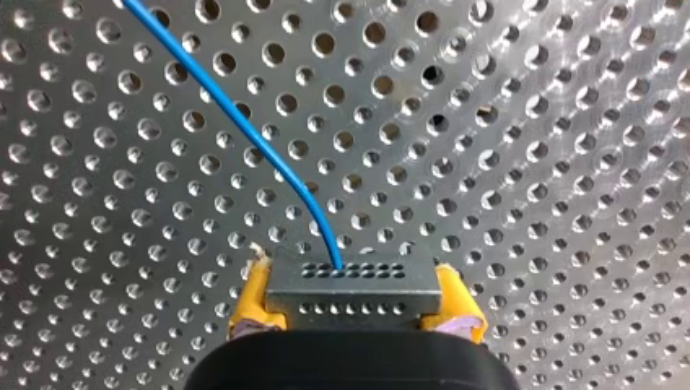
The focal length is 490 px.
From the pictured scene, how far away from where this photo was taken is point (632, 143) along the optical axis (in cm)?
20.9

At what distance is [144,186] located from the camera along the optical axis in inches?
8.71

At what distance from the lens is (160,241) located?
0.773ft

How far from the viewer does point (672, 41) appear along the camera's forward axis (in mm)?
188

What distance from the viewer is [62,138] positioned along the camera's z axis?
0.701 ft

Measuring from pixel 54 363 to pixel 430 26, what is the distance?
266mm

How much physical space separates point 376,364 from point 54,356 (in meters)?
0.260

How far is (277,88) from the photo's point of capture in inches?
7.82

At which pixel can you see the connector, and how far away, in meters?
[353,281], 0.124 meters

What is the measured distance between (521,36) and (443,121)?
1.71 inches

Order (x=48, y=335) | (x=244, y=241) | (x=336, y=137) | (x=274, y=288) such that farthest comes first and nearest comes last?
(x=48, y=335) > (x=244, y=241) > (x=336, y=137) > (x=274, y=288)

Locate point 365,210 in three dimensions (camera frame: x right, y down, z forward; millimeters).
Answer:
(8, 1, 226)

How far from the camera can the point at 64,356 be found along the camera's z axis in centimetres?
27.5

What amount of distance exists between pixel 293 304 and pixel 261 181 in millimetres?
107

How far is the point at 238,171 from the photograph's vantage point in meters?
0.217

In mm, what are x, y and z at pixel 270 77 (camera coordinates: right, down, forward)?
(-30, -53, 196)

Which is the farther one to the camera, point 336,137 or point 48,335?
point 48,335

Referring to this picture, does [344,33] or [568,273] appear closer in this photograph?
[344,33]
